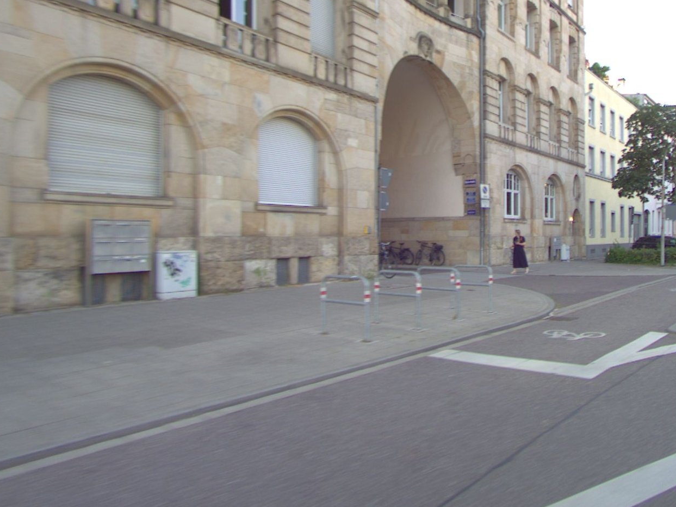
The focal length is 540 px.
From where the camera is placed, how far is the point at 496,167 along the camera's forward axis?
2286 centimetres

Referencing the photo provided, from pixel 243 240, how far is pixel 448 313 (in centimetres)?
579

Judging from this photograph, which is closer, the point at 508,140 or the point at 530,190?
the point at 508,140

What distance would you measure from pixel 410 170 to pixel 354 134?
9174 millimetres

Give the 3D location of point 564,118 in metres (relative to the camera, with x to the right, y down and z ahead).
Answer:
(12.63, -7.21, 28.69)

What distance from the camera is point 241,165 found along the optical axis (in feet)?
43.5

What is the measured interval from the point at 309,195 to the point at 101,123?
5.81 m

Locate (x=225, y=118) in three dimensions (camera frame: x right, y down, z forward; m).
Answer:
(-2.58, -3.04, 12.83)

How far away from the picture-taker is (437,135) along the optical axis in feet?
77.5

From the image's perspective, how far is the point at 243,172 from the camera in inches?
533

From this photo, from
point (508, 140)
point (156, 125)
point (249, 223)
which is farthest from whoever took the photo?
point (508, 140)

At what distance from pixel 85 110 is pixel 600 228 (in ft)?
106

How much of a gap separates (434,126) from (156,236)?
15.1m

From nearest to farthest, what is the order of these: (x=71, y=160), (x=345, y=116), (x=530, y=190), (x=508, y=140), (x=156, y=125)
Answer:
(x=71, y=160) → (x=156, y=125) → (x=345, y=116) → (x=508, y=140) → (x=530, y=190)

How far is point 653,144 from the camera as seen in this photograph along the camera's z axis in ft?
86.3

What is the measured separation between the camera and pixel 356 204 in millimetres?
16297

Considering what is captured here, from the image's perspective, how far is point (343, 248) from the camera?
52.4 feet

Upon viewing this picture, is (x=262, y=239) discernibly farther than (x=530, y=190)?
No

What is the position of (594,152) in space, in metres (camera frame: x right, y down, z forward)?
(16.93, -6.44, 33.79)

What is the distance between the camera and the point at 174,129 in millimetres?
12200

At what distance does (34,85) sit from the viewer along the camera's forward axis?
33.2 ft

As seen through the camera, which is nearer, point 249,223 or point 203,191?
point 203,191

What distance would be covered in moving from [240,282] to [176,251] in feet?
6.20
